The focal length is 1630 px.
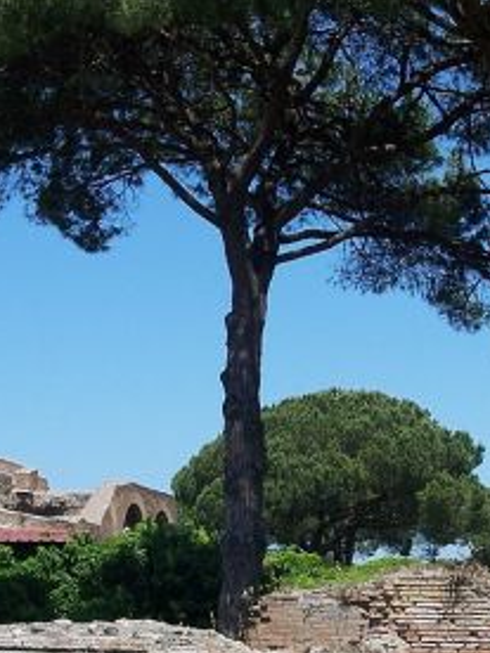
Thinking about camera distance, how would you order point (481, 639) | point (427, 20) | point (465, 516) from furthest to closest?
point (465, 516) → point (427, 20) → point (481, 639)

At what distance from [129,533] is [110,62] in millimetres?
5360

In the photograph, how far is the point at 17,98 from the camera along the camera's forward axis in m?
15.6

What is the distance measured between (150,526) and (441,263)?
14.3ft

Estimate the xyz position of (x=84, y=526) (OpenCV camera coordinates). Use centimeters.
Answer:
(-273, 340, 2781)

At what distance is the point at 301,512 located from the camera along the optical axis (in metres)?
31.3

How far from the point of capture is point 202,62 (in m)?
16.0

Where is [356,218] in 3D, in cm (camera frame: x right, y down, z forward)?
(113, -110, 1656)

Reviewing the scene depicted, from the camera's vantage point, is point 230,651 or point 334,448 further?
point 334,448

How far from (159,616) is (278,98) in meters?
5.44

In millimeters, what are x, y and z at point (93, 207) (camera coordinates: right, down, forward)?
(-1600, -1264, 17257)

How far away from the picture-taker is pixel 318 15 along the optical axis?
15733mm

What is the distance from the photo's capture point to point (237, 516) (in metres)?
14.9

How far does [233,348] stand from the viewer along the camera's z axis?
15555 mm

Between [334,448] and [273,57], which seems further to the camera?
[334,448]

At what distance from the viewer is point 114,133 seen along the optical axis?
643 inches

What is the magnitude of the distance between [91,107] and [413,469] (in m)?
16.6

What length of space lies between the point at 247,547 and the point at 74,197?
447cm

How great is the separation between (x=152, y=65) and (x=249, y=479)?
418 cm

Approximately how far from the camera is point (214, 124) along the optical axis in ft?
54.0

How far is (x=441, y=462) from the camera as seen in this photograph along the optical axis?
31273 mm

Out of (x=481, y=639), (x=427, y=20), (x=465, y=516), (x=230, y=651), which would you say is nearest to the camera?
(x=230, y=651)

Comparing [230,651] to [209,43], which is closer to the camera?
[230,651]
